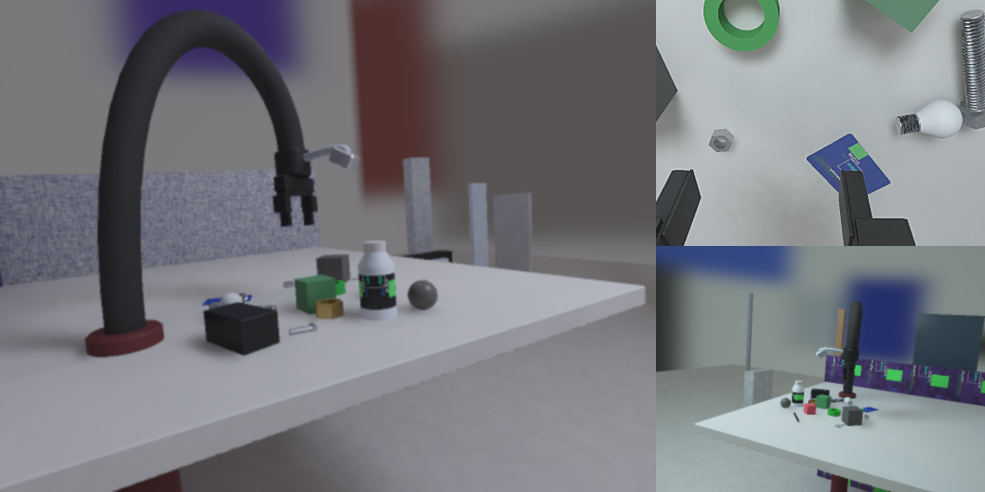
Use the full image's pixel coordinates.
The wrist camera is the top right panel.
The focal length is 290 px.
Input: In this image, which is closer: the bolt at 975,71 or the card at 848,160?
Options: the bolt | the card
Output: the bolt
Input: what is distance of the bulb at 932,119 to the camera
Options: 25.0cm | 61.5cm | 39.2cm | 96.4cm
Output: 25.0cm
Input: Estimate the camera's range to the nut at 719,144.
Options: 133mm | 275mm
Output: 275mm
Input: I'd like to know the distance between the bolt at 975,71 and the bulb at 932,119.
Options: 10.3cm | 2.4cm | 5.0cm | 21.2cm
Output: 5.0cm
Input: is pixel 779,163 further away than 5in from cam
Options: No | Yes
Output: Yes
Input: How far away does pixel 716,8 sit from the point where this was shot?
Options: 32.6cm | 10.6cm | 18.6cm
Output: 18.6cm
